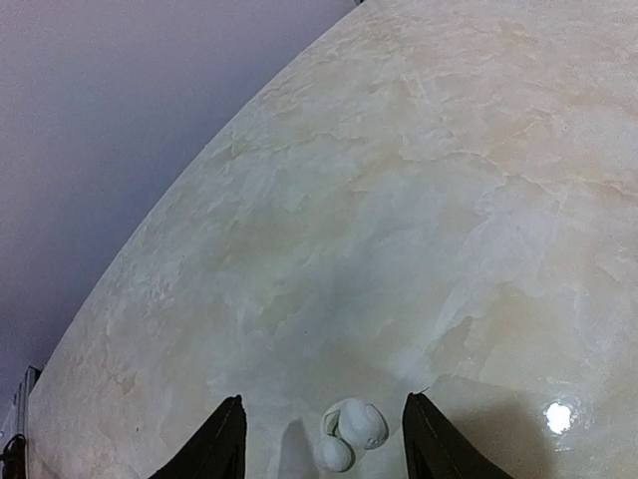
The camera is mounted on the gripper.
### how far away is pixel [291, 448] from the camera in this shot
roughly 0.114 meters

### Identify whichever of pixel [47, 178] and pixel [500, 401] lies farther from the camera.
pixel [47, 178]

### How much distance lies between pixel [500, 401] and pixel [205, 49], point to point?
roughly 0.411 meters

